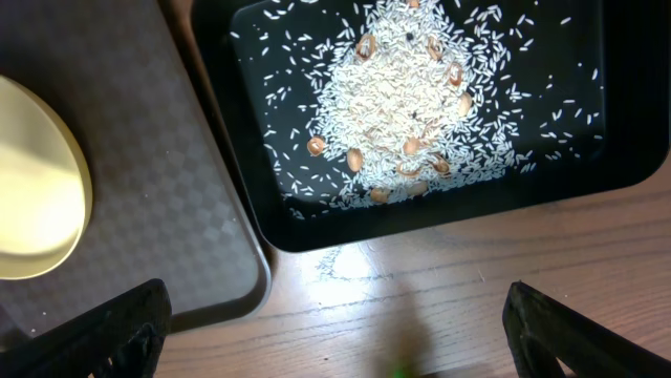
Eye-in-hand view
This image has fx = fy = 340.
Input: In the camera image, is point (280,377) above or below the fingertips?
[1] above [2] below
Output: 2
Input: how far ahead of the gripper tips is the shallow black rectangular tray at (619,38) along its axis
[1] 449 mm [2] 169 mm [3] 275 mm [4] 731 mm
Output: 2
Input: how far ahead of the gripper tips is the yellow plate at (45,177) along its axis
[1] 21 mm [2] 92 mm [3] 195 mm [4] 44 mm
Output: 3
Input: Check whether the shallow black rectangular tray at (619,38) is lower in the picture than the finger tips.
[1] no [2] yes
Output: 1
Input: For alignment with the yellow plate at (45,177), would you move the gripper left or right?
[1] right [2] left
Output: 2
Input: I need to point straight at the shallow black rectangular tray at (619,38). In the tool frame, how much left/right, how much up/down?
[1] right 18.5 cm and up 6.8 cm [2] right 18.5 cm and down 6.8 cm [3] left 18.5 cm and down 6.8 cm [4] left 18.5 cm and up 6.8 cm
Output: 1
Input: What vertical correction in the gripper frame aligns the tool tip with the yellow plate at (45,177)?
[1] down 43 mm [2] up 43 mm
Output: 1
